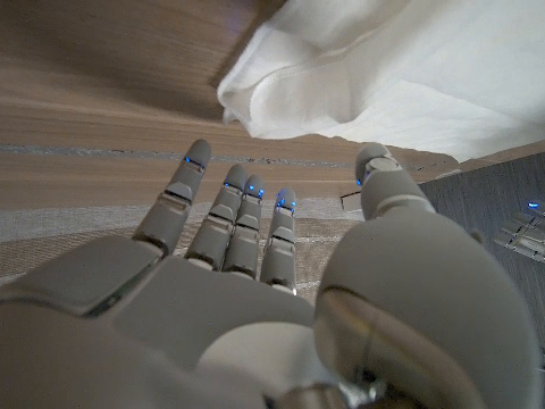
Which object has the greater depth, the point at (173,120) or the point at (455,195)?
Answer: The point at (455,195)
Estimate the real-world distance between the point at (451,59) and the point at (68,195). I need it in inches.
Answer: 18.6 inches
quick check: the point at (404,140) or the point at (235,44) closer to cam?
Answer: The point at (235,44)
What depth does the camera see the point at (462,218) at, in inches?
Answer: 66.6 inches
